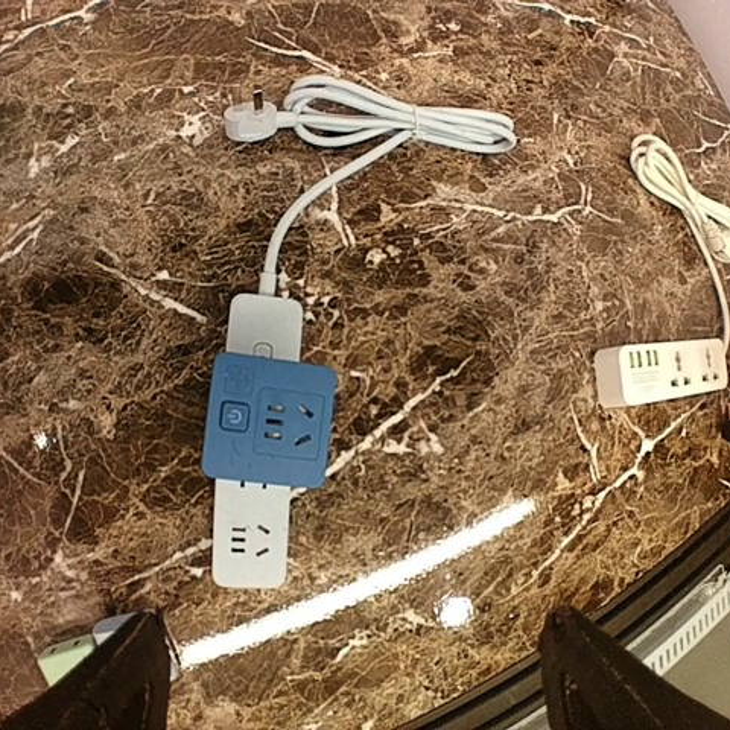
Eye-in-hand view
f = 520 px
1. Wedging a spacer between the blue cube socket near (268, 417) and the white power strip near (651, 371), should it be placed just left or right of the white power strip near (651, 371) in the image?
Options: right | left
left
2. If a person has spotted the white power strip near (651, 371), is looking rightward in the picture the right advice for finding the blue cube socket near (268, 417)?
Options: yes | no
no
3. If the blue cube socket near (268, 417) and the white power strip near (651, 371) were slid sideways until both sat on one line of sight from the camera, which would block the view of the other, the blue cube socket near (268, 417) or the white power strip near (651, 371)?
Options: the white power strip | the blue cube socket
the blue cube socket
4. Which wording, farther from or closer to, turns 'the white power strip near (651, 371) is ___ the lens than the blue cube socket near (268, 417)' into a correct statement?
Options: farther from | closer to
farther from
